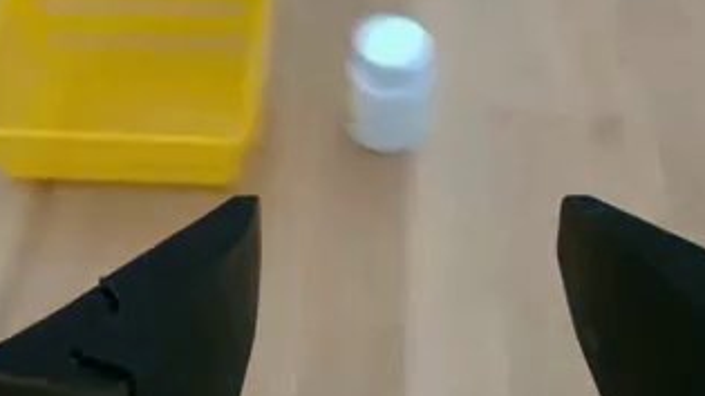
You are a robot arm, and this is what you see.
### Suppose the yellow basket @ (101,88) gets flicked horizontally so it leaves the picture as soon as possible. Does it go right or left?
left

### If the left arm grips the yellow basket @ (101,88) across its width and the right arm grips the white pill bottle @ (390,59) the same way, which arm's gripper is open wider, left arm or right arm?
left arm

